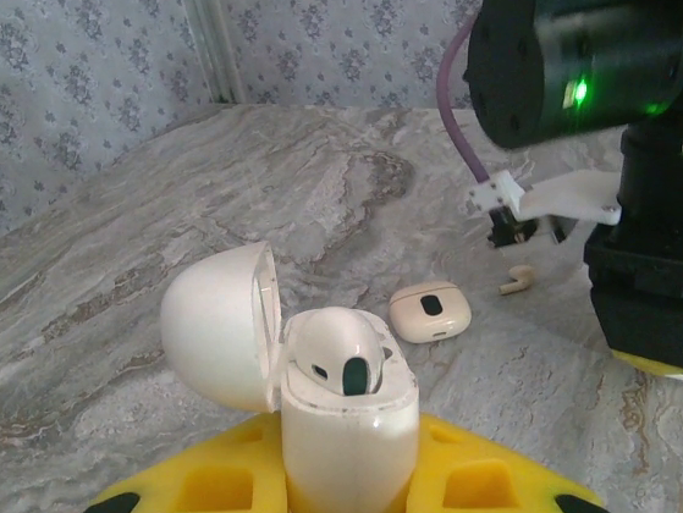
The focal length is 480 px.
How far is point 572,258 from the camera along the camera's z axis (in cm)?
37.5

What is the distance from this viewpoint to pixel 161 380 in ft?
1.093

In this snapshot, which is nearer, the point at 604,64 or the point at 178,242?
the point at 604,64

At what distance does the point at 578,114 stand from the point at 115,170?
605 millimetres

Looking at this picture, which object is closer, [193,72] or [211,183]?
[211,183]

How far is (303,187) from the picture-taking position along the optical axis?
52.2 cm

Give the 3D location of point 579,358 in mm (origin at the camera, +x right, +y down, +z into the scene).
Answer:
(150, 64, 300)

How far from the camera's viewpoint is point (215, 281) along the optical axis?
0.235 feet

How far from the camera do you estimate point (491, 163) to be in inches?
19.96

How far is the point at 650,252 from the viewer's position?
211mm

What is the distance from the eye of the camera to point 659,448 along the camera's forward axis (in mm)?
249

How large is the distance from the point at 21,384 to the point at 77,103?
41.7cm

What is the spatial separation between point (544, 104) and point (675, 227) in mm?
106

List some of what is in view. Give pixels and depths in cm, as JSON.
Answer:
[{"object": "open charging case", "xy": [343, 430], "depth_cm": 6.0}]

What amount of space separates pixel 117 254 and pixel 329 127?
1.037 ft

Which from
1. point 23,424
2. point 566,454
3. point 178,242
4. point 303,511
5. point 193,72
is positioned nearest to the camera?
point 303,511

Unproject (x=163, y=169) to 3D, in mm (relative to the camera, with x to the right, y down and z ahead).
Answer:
(-228, -112, 612)

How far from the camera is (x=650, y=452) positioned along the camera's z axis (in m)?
0.248
